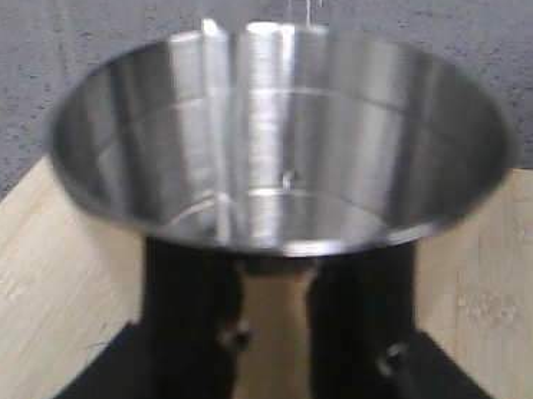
**What's the sideways correction so the jaws line up with the jigger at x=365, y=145?**
Right: 0.013 m.

**How much should the hand move up or down, in its own frame, to line up with the jigger?**
Up: 0.033 m.

